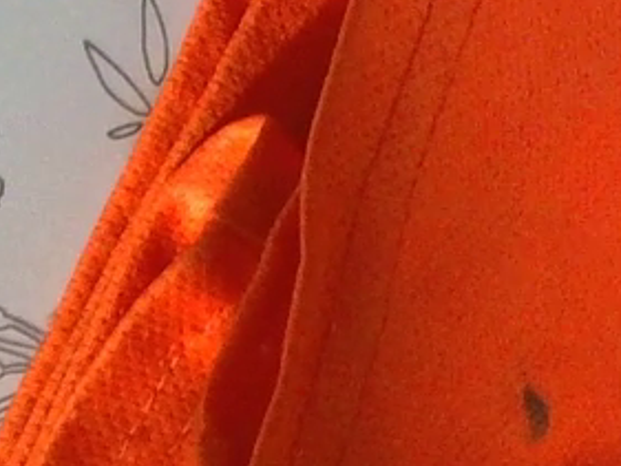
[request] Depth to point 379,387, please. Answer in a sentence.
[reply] The camera sees point 379,387 at a depth of 11.2 centimetres.
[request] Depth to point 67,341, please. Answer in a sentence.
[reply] The camera sees point 67,341 at a depth of 10.0 centimetres.
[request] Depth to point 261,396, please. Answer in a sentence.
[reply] The camera sees point 261,396 at a depth of 10.3 centimetres.
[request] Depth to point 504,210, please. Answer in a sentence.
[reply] The camera sees point 504,210 at a depth of 12.0 centimetres.
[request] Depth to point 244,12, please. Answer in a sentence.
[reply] The camera sees point 244,12 at a depth of 10.6 centimetres.
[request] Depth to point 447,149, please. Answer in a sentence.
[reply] The camera sees point 447,149 at a depth of 11.3 centimetres.
